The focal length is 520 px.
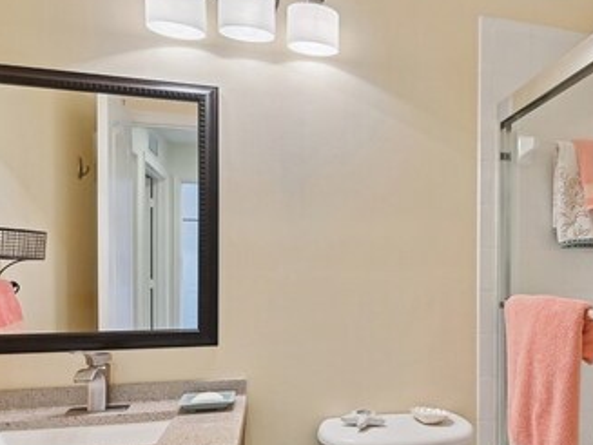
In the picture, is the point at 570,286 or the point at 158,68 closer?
the point at 570,286

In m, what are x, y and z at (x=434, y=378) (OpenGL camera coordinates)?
(0.49, -0.56, -1.76)

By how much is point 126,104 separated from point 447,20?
1.12m

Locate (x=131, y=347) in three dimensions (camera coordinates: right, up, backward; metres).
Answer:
(-0.49, -0.39, -1.70)

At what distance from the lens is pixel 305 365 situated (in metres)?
1.72

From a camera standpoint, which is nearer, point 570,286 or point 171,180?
point 570,286

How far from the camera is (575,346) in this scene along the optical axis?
50.4 inches

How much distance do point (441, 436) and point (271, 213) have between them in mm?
890

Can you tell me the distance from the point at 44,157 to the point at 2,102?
0.18 m

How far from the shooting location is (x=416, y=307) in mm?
1782

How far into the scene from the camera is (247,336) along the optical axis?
5.65 ft

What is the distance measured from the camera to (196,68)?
181cm

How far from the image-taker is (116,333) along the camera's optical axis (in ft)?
5.59

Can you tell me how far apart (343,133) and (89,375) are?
1.08 m

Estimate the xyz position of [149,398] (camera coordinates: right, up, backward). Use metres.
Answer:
(-0.44, -0.55, -1.67)

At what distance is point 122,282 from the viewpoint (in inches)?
68.3

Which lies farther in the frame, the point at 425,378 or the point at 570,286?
the point at 425,378

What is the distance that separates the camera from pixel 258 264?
68.9 inches

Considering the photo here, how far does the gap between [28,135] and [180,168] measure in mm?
426

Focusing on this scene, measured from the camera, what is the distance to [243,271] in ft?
5.72

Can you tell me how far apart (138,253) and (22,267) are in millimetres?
314
